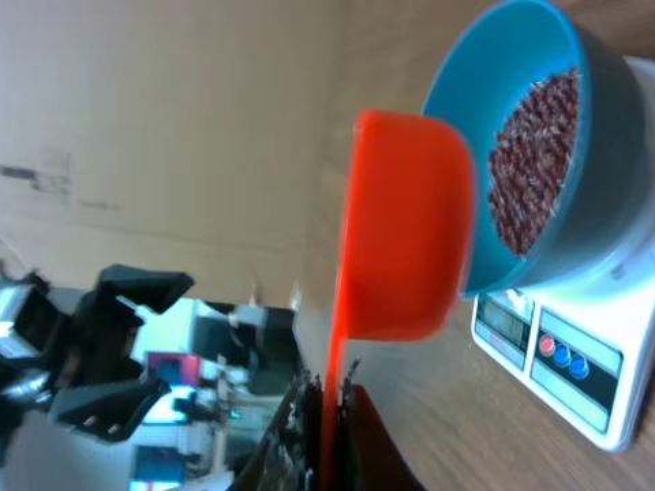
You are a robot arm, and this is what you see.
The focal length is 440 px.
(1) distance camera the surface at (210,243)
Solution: The depth is 1.021 m.
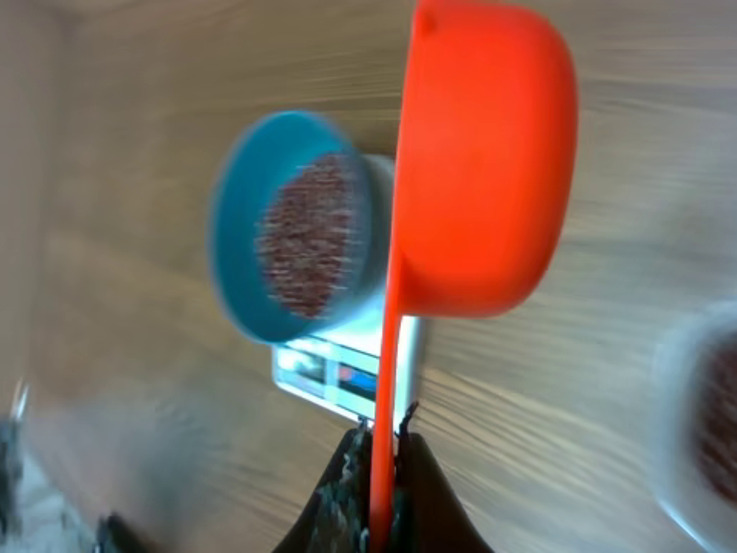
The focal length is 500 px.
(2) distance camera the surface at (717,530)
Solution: The depth is 0.262 m.
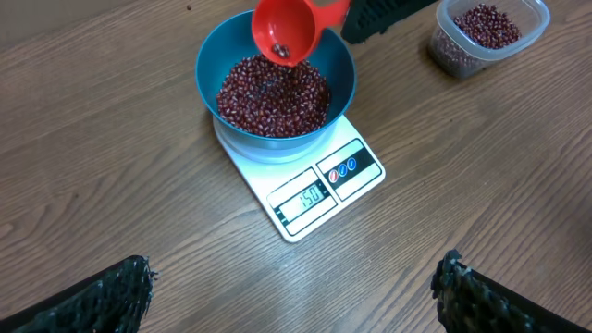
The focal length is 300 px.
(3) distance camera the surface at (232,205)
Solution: The depth is 0.357 m.
